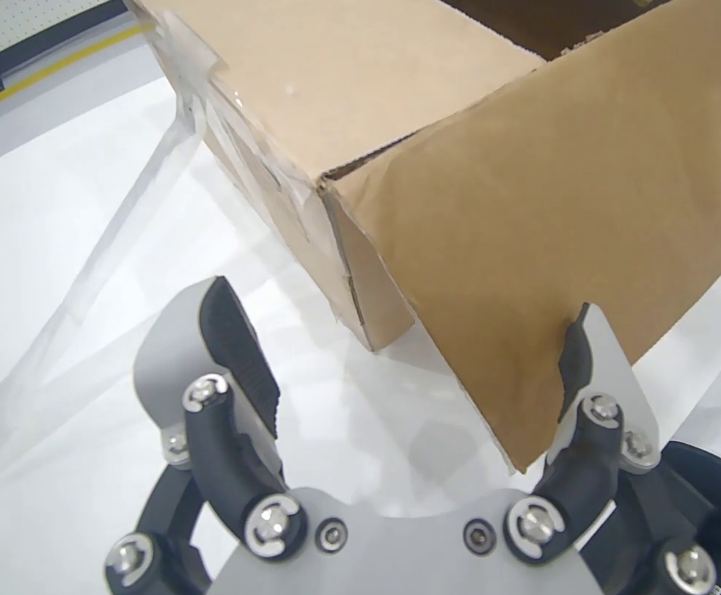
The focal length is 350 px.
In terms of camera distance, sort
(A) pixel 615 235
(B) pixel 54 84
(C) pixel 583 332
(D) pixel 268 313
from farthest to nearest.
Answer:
(B) pixel 54 84
(D) pixel 268 313
(A) pixel 615 235
(C) pixel 583 332

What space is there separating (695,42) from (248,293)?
30.9 cm

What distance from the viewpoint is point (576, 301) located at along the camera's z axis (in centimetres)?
12.6

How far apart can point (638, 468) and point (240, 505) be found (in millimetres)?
87

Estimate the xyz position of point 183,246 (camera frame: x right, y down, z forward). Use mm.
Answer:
(-148, -43, 308)

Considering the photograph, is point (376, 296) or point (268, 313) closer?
point (376, 296)

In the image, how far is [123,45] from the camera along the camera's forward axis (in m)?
1.682

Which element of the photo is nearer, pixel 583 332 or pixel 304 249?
pixel 583 332

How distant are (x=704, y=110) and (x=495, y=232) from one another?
138mm

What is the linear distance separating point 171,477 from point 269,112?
114mm

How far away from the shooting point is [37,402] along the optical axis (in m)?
0.261

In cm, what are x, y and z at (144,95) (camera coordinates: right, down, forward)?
(-24.6, -22.9, 41.1)

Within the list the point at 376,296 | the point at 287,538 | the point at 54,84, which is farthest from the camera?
the point at 54,84

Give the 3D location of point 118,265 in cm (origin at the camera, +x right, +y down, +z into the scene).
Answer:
(-19.8, -2.6, 30.6)

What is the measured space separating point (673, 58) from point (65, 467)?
16.24 inches

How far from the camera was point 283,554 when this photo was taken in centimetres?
5.5

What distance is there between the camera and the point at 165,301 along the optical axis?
286 mm

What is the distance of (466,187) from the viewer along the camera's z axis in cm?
11.3

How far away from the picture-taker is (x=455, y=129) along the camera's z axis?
0.368ft

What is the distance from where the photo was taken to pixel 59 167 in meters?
0.372

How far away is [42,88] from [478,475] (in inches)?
89.86

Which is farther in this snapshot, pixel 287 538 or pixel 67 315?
pixel 67 315

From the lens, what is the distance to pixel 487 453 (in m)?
0.205
